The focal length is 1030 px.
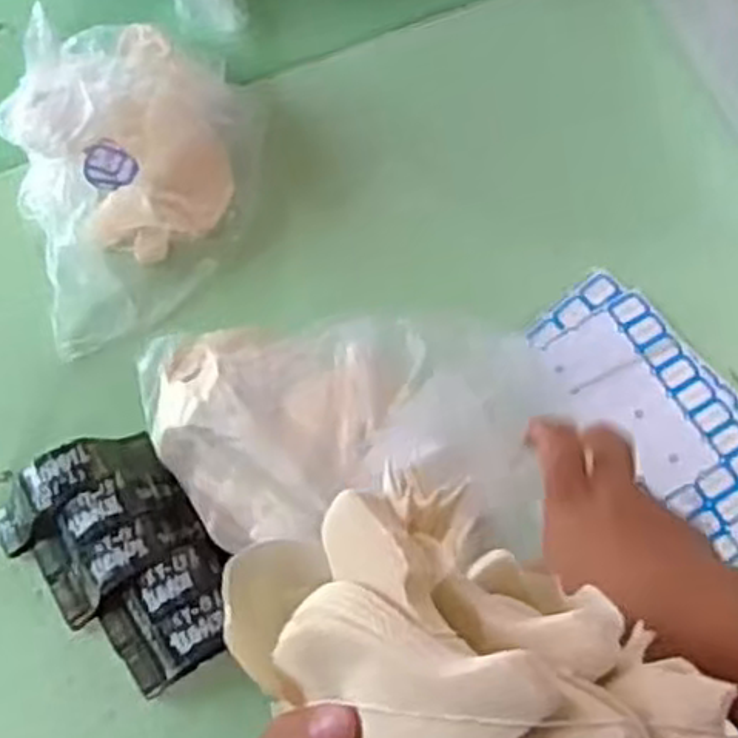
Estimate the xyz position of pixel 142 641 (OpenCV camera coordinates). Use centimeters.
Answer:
(-14.9, 17.9, 67.2)

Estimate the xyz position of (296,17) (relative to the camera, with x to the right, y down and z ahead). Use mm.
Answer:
(-63, -303, 877)

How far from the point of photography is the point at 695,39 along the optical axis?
32.71 inches

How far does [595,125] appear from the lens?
32.97 inches

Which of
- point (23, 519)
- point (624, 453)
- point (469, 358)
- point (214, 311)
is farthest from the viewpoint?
point (214, 311)

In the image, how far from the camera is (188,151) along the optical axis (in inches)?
30.14

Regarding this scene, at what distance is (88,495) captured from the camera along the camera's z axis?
25.78 inches

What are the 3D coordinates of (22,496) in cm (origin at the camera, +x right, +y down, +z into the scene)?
(-23.2, 8.6, 67.6)

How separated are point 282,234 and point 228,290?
0.063m

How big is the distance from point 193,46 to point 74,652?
490 mm

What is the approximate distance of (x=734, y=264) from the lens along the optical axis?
807 mm

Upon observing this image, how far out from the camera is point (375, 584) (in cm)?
36.6

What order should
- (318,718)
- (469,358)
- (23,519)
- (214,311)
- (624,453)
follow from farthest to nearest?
(214,311), (23,519), (469,358), (624,453), (318,718)

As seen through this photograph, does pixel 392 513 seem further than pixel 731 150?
No

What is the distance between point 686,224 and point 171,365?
41.0 centimetres

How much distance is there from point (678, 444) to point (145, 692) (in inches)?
16.11

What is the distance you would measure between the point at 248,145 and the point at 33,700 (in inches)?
17.35

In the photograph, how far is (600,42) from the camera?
86.4cm

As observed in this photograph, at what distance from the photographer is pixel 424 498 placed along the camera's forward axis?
1.273 ft

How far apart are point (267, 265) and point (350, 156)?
12.4 cm

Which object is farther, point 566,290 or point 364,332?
point 566,290

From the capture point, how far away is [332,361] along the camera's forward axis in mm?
621

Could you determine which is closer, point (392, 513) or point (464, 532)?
point (392, 513)
